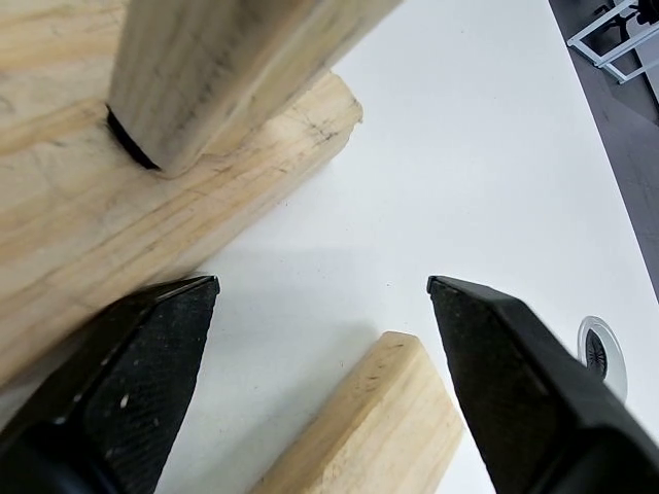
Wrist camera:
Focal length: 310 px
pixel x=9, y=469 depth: 0.12 meters.
